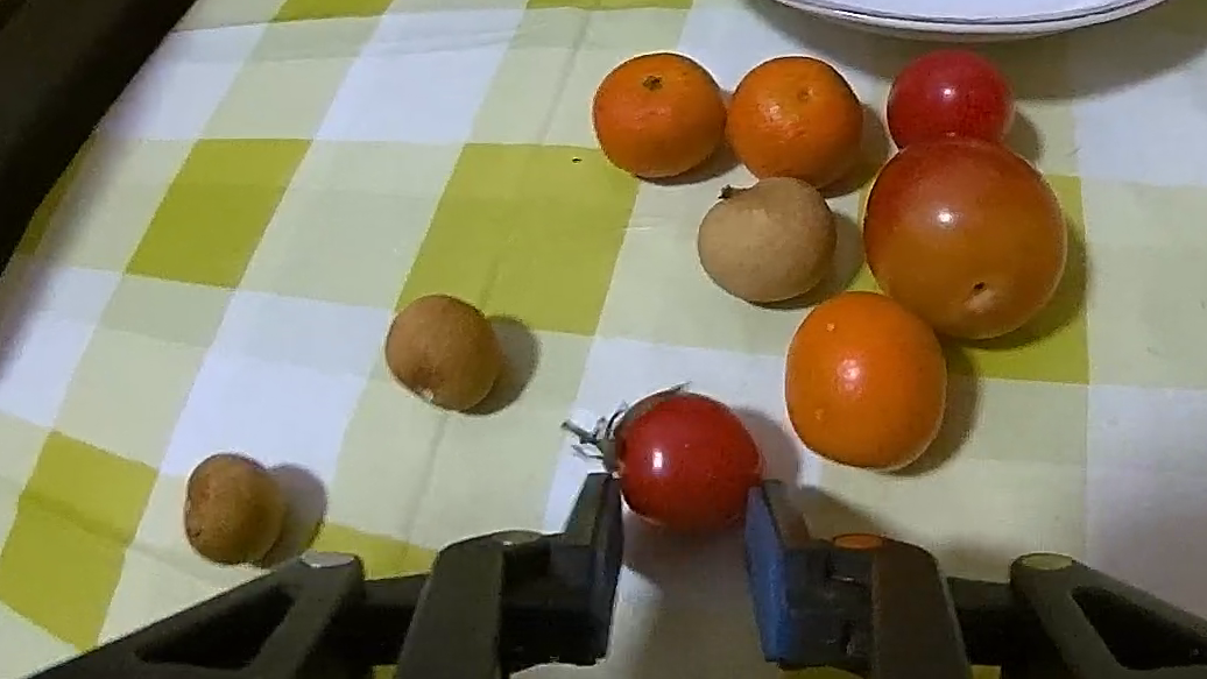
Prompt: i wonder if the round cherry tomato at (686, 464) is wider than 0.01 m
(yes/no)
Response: Yes

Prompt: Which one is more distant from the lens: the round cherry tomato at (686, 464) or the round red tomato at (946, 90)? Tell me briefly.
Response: The round red tomato is the farther one.

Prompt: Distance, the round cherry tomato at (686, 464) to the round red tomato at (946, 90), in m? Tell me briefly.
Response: It's about 0.101 m.

